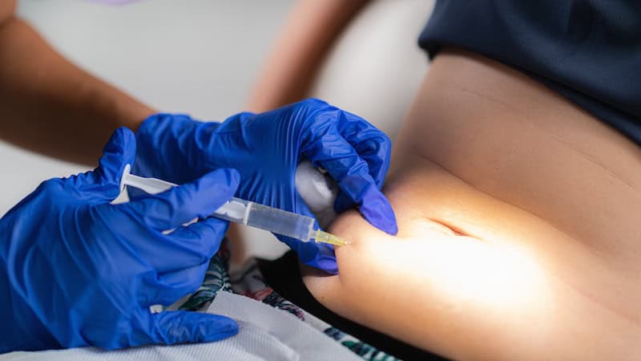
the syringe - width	1.2 cm
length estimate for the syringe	11.8 cm
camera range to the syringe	43.8 cm
